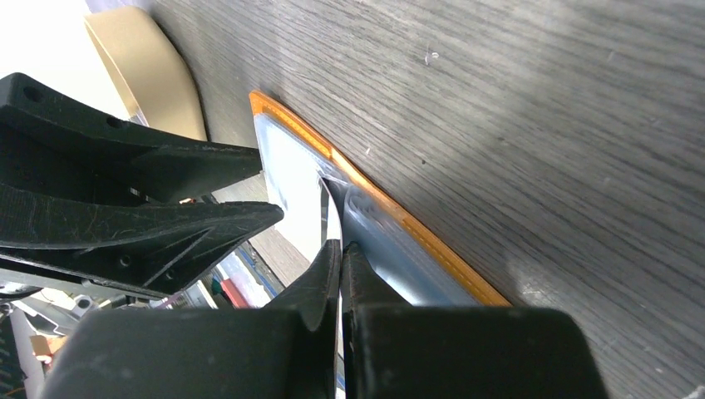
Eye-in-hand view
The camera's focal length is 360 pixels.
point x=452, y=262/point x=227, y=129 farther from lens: point x=227, y=129
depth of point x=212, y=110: 268 mm
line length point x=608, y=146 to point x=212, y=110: 258 mm
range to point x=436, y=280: 125 mm
